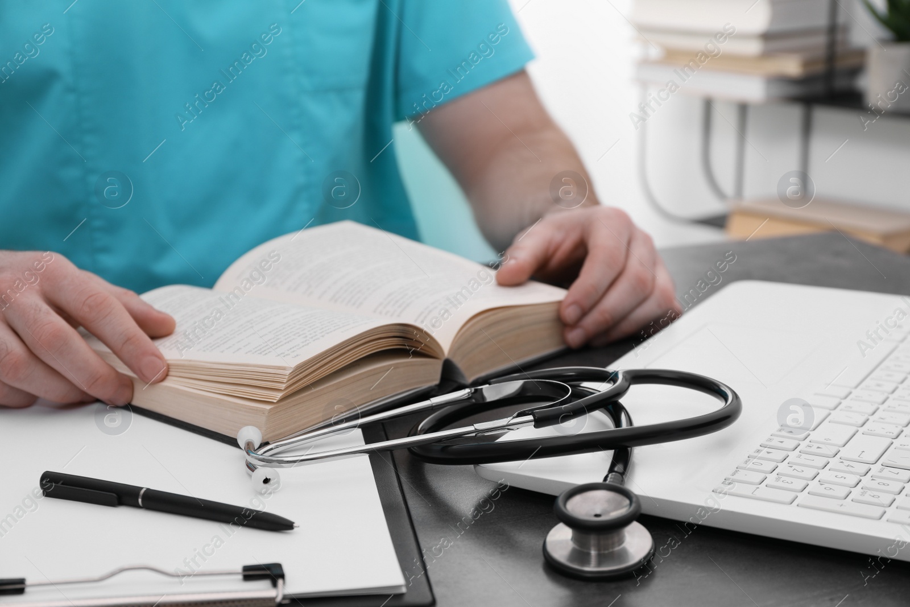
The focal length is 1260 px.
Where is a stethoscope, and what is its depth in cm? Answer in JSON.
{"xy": [558, 403], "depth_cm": 65.9}
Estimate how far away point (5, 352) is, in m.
0.738
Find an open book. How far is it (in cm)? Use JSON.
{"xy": [334, 330], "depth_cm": 74.6}
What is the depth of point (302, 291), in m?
0.866
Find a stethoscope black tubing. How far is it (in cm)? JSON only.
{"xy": [582, 438], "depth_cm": 61.8}
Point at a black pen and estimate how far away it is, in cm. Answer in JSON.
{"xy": [157, 500], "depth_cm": 61.6}
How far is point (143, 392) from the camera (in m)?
0.751
